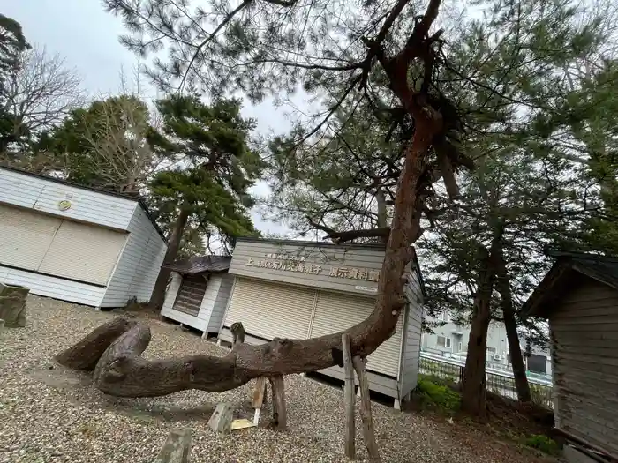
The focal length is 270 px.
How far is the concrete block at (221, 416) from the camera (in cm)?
284.2
